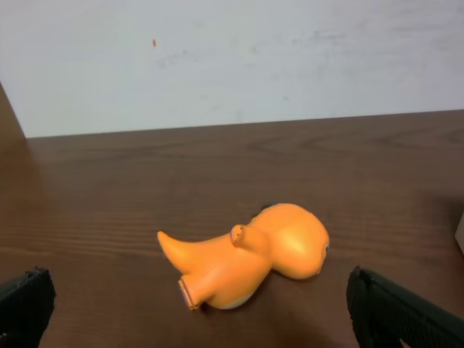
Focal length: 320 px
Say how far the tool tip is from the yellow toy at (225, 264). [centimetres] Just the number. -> 15
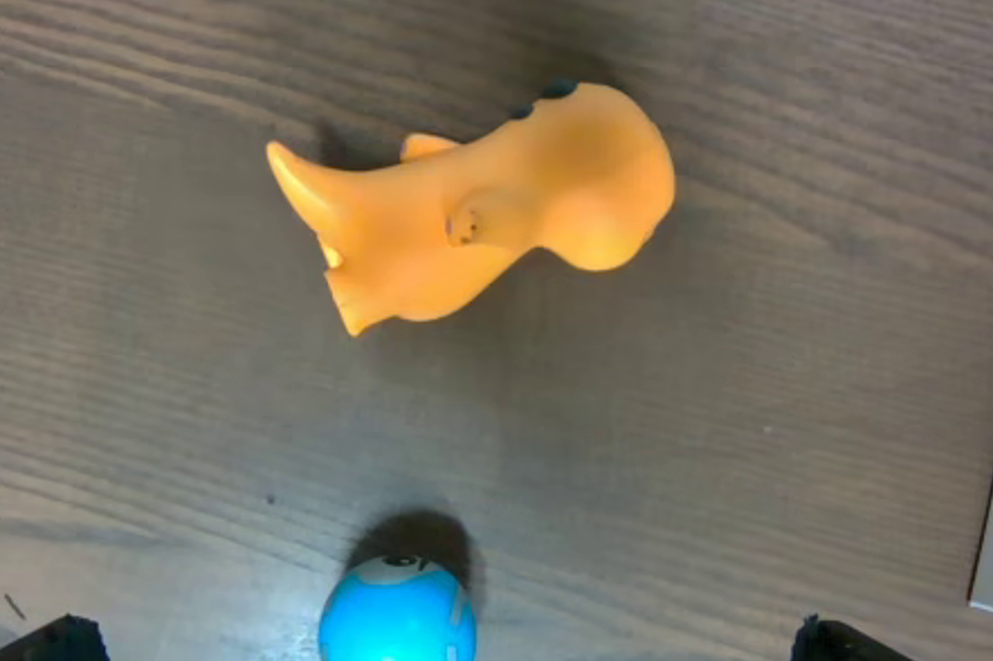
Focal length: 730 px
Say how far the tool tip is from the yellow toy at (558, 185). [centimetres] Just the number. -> 20
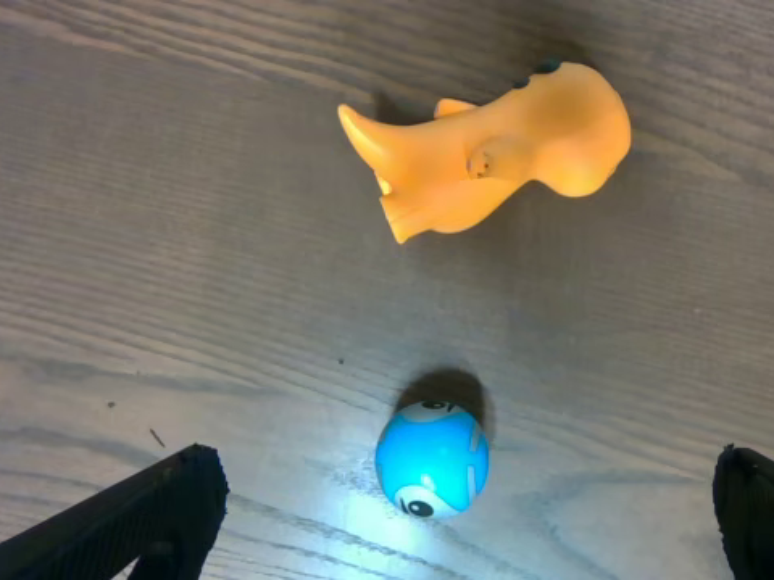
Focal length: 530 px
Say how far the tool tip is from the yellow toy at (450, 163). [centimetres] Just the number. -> 18
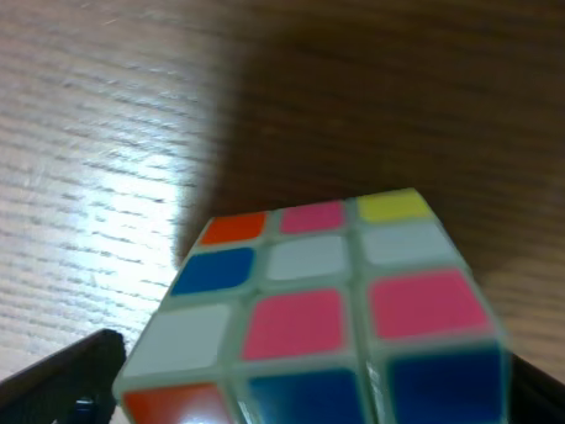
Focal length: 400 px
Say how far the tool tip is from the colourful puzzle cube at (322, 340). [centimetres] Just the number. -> 4
